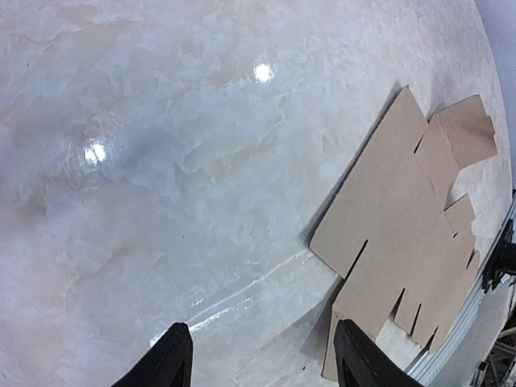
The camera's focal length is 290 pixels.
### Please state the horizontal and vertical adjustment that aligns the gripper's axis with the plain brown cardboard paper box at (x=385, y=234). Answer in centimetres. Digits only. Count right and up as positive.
[12.0, -5.8]

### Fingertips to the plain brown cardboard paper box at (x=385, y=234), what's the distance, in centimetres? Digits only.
19.8

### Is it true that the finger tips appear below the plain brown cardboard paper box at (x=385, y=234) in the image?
yes

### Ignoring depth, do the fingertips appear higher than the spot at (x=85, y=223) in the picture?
no

